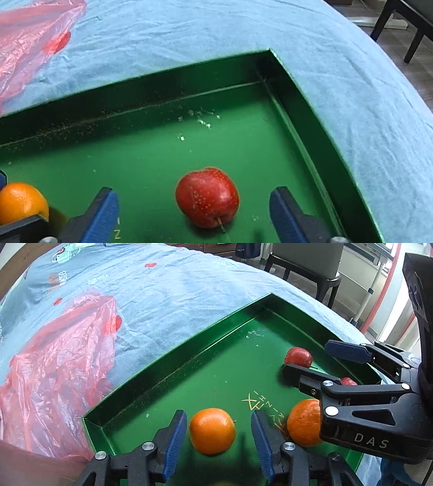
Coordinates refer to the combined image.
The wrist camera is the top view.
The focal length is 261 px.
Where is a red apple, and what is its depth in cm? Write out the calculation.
Position in the image: (207, 197)
Endpoints: (181, 210), (235, 185)
Span in the image = √((235 - 181)² + (210 - 185)²) = 60 px
Real span ≈ 3.1 cm
Depth = focal length · real span / span in the image = 261 · 3.1 / 60 = 13.5 cm
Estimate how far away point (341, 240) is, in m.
0.072
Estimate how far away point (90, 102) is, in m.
0.190
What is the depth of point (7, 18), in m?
0.362
